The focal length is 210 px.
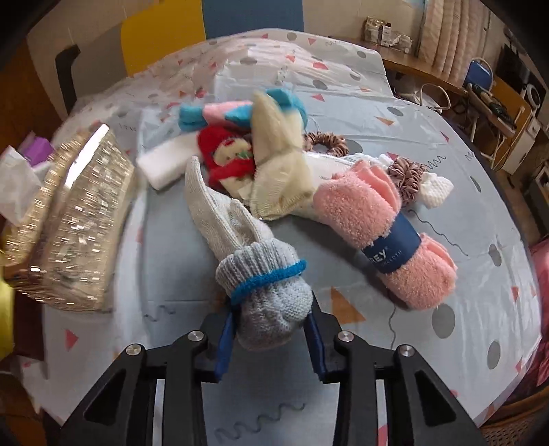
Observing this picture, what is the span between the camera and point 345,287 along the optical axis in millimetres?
148

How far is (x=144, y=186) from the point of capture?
205 millimetres

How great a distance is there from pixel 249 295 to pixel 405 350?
72 mm

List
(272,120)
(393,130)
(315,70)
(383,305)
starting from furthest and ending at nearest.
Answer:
(315,70) > (393,130) > (272,120) > (383,305)

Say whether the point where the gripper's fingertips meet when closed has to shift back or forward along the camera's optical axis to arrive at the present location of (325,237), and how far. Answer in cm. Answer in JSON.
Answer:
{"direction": "forward", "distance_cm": 4.0}

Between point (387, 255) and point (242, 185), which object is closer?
point (387, 255)

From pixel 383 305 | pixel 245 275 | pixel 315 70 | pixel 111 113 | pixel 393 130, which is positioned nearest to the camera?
pixel 245 275

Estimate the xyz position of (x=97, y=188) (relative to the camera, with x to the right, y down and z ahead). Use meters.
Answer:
(-0.158, -0.047, 0.141)

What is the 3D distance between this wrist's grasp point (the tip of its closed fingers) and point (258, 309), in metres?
0.041

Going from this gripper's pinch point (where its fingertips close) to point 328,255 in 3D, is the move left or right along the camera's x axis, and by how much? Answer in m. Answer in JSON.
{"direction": "right", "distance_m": 0.045}

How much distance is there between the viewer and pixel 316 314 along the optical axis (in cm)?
9.3

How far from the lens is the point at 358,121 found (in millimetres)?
247

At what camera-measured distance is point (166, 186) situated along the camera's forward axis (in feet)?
0.693

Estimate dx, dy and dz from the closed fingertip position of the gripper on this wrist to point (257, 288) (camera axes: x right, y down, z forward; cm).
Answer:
(-0.7, -1.5, -3.7)

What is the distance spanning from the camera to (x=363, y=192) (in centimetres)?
11.3

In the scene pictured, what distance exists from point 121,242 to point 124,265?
0.022 metres

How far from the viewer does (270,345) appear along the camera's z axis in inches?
3.75

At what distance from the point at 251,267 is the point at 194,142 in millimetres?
187

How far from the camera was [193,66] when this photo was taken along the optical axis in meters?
0.395

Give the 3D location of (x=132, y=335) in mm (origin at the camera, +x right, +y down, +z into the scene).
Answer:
(-114, 79, 135)

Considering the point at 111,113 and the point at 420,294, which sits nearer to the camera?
the point at 420,294

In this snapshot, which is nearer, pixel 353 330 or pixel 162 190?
pixel 353 330

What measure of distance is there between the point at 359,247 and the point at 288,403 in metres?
0.114

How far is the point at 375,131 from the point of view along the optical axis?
237 mm

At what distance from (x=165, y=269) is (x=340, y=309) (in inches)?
5.69

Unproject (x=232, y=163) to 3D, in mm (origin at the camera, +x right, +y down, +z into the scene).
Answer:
(-33, -67, 175)

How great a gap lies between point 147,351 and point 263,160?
159mm
